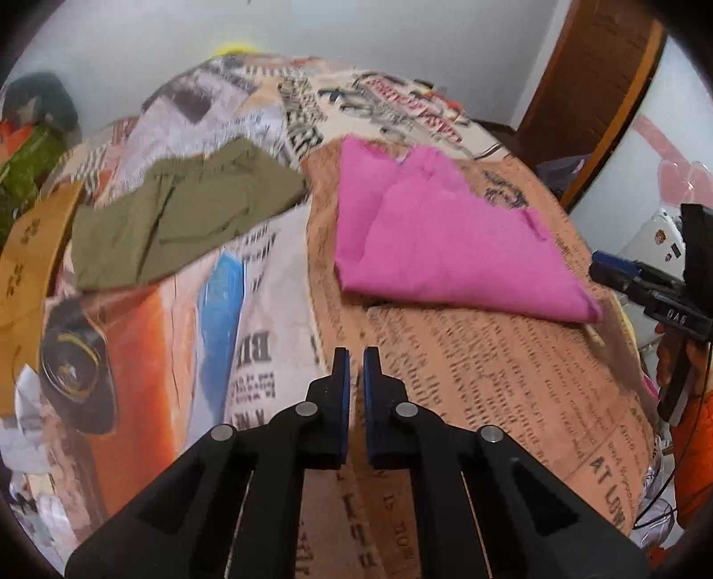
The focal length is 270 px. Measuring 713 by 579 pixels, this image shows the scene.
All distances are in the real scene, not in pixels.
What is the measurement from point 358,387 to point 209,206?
0.28 meters

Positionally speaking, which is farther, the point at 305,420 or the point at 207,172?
the point at 207,172

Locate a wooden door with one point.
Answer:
(592, 89)

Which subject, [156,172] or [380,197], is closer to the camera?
[380,197]

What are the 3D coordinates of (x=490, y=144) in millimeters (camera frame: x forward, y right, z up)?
(397, 234, 253)

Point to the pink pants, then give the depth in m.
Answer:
[437,240], 0.171 m

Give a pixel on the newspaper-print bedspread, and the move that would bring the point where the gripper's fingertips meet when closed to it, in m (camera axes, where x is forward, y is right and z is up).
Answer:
(490, 391), offset (0.007, 0.077, -0.026)

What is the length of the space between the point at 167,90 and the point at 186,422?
630 millimetres

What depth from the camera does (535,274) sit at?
172 mm

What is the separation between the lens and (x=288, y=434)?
68mm

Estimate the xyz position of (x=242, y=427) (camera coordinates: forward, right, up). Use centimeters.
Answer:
(11.6, -5.8, -7.1)

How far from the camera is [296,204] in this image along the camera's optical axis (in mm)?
294

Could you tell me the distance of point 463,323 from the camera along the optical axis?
0.545 ft

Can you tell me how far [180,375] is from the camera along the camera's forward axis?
169 mm

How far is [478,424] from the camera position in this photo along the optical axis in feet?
0.41

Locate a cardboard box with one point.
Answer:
(26, 267)

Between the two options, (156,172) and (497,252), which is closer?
(497,252)

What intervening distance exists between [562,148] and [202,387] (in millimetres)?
2346

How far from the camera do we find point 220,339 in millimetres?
176

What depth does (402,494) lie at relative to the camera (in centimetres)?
10.0

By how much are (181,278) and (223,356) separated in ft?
0.40

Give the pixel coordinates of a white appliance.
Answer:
[659,231]
